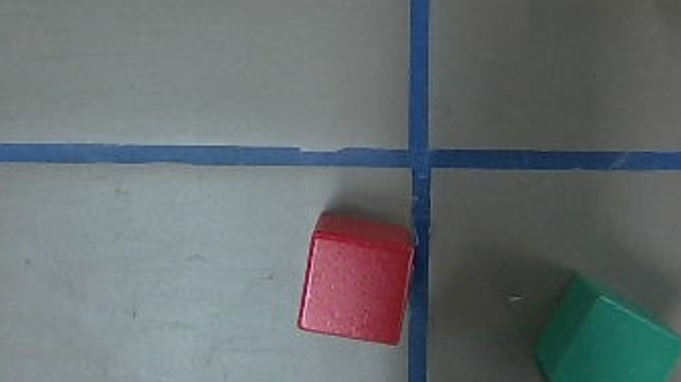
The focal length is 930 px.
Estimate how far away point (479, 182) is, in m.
0.490
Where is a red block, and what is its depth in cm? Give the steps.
Pixel: (362, 259)
Opposite edges: (308, 270), (408, 287)
Apparent size = √((408 − 308)² + (287 − 270)²) = 101 px
Real size ≈ 4.8 cm
Depth = focal length × real size ÷ apparent size = 930 × 4.8 ÷ 101 = 44.2 cm
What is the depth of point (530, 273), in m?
0.494
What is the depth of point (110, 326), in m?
0.501
